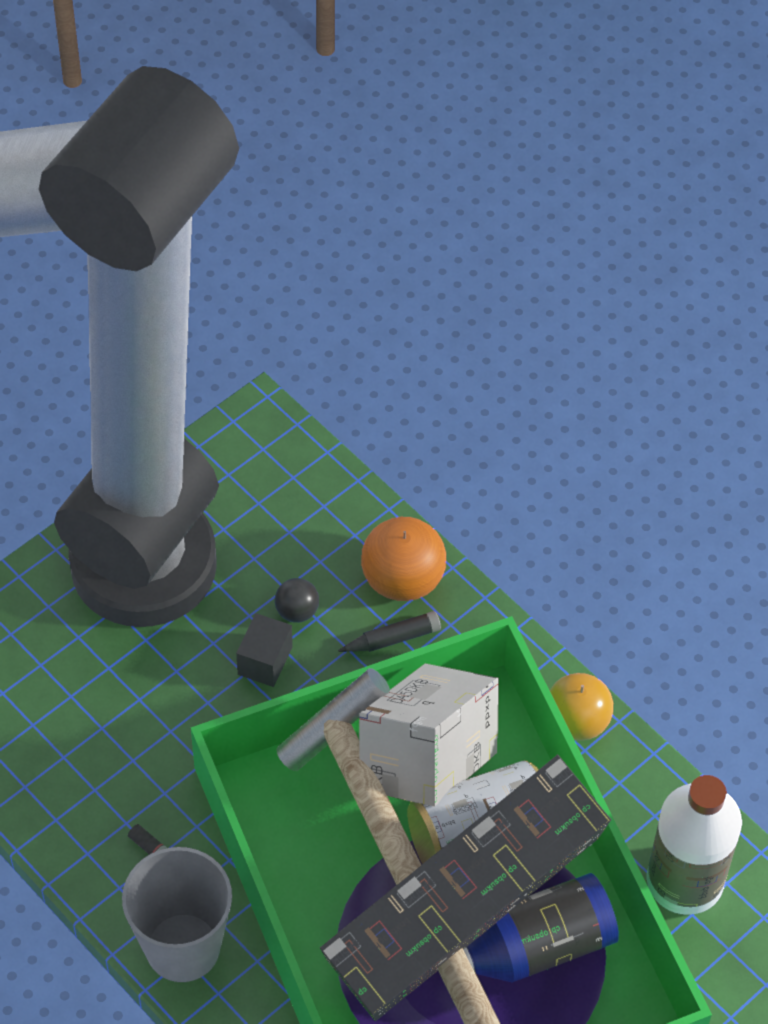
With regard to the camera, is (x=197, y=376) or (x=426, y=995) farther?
(x=197, y=376)

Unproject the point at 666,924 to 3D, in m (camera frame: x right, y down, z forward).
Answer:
(0.232, 0.338, 2.167)

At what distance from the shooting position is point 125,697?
235.9 cm

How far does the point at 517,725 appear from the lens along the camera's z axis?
7.700 feet

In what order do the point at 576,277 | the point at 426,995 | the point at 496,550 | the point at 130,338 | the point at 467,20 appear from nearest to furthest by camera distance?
the point at 130,338 < the point at 426,995 < the point at 496,550 < the point at 576,277 < the point at 467,20

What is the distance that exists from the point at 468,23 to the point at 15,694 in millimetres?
1919

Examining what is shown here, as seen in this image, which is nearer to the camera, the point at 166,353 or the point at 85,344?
the point at 166,353

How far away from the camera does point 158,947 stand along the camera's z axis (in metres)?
2.127

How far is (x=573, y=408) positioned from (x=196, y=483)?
53.35 inches

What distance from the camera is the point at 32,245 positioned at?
374.7 cm

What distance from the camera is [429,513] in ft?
11.525

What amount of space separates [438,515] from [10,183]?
1.628m

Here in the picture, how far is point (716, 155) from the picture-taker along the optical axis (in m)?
3.858

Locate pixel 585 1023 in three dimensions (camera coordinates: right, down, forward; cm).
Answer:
(16.6, 42.1, 217.5)

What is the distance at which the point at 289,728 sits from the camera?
7.601 feet

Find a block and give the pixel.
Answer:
[264,650]

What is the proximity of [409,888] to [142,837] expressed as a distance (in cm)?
34.6

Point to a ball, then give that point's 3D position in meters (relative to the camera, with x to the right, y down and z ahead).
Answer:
[296,600], at (-0.079, 0.079, 2.373)

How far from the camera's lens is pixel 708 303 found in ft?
12.174
